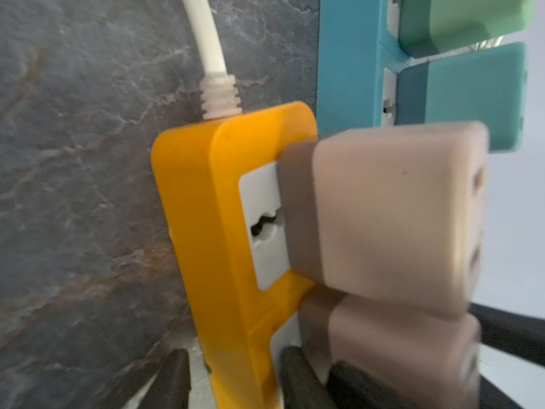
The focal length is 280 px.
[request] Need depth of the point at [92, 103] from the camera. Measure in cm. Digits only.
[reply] 7.3
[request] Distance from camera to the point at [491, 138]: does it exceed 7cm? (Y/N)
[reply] Y
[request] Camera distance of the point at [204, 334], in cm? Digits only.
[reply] 10.0
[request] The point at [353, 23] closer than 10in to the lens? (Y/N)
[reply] Y
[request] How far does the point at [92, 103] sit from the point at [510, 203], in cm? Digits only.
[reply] 59.0
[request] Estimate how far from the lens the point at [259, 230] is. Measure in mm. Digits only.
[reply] 88
